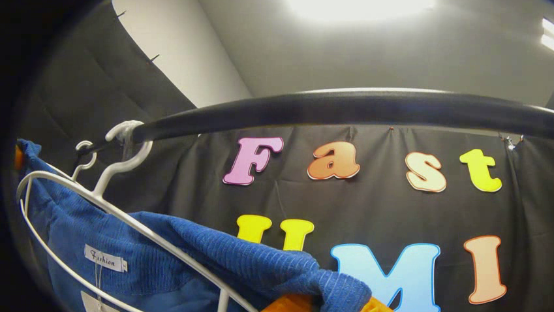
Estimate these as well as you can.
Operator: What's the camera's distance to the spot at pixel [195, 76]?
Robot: Roughly 65 in from the viewpoint.
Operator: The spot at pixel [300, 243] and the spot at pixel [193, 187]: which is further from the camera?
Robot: Farther: the spot at pixel [193, 187]
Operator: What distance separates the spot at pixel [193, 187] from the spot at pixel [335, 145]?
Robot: My estimate is 28 in.
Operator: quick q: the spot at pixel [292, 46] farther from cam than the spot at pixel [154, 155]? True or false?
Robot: true
